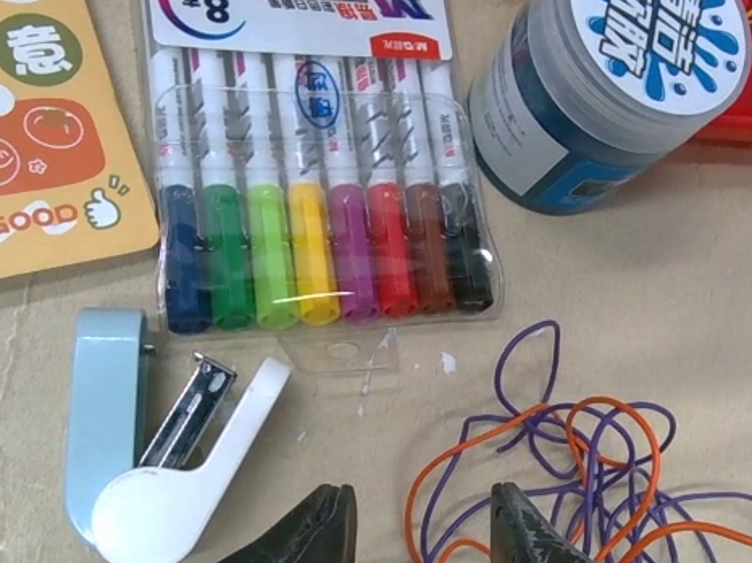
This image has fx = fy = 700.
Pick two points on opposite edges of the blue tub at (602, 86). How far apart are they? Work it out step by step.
True size ≈ 8.3 cm
Edge pixels: (470, 102), (733, 102)
Size in the image = 733 − 470 = 263 px
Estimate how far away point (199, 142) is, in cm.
20.2
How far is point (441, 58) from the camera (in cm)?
22.8
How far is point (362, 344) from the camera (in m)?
0.221
